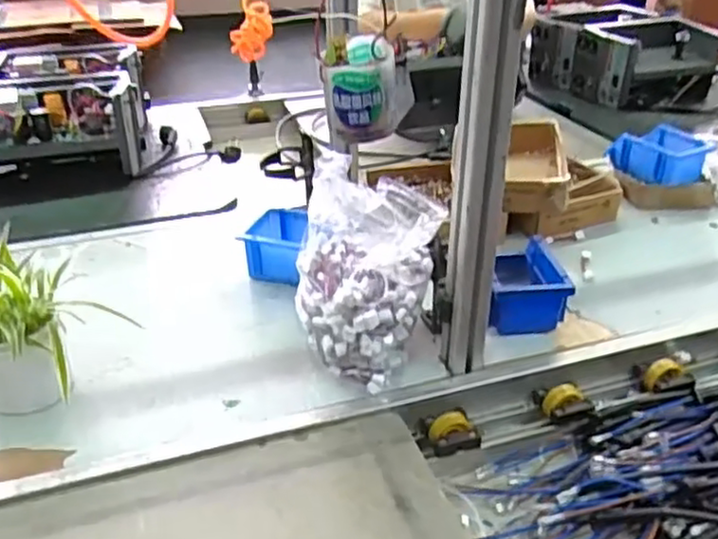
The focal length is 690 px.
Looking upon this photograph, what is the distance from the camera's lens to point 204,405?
0.767 metres

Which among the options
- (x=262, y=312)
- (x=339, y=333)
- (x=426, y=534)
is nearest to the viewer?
(x=426, y=534)

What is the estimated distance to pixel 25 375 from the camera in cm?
75.5

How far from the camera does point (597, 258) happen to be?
1.122 m

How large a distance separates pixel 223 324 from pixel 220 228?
290 millimetres

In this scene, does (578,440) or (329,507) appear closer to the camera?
(329,507)

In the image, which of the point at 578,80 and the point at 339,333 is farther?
the point at 578,80

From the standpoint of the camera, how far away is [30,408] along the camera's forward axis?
77.1 cm

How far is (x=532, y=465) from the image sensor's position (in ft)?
2.565

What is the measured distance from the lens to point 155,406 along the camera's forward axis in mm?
762

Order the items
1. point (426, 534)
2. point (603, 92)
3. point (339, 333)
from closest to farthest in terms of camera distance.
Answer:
point (426, 534) → point (339, 333) → point (603, 92)

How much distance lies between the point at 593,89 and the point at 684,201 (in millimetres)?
540

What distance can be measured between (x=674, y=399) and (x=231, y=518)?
0.536 meters

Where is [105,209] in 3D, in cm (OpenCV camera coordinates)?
(-44.6, -10.6, 121.5)

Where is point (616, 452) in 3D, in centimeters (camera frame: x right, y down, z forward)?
(28.1, 19.9, 75.1)

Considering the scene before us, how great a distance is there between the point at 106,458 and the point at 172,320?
235 millimetres

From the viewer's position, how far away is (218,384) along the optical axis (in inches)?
31.34

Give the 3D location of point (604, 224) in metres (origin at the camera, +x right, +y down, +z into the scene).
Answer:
(0.399, -0.073, 1.122)

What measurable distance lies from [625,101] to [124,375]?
50.20 inches

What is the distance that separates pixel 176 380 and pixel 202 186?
1.841 feet

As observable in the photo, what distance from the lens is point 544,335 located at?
34.10 inches

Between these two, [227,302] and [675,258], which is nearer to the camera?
[227,302]

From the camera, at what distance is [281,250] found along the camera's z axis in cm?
96.1
